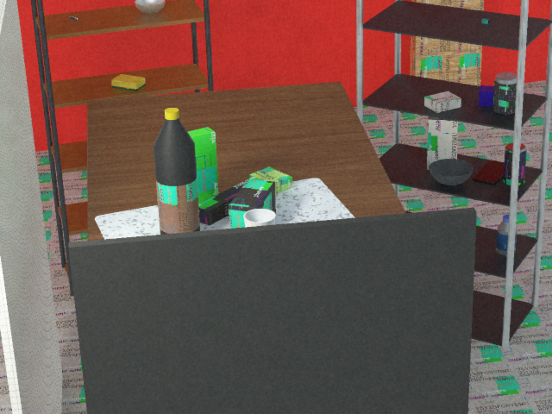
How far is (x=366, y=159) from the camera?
324.4 centimetres

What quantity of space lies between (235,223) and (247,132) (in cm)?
60.0

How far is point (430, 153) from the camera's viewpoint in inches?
162.10

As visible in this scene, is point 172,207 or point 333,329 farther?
point 172,207

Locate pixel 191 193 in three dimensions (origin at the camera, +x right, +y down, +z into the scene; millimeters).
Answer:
(-180, -29, 2793)

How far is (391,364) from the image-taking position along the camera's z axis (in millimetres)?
2511

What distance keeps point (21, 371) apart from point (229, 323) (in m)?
0.621

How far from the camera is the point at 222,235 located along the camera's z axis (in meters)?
2.342

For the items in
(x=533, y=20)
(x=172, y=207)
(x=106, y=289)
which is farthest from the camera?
(x=533, y=20)

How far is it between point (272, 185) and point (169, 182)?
0.899ft

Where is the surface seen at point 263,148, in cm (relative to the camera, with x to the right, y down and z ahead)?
(-3.2, -14.8, 332.0)

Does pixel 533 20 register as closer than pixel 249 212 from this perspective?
No

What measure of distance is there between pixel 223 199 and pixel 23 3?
104.58 inches

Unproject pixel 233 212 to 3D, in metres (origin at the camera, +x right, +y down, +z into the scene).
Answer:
(-0.093, 0.012, 2.855)

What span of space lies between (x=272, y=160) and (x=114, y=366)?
0.963 meters

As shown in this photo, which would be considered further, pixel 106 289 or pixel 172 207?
pixel 172 207

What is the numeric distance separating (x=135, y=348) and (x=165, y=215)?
1.504 feet

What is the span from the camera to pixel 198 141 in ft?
9.686

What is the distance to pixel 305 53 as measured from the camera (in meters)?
5.785

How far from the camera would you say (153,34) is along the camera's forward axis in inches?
218.34

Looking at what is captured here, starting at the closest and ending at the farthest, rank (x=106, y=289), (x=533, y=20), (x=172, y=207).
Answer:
(x=106, y=289), (x=172, y=207), (x=533, y=20)

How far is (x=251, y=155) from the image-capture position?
129.27 inches

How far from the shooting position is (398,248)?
7.877 feet
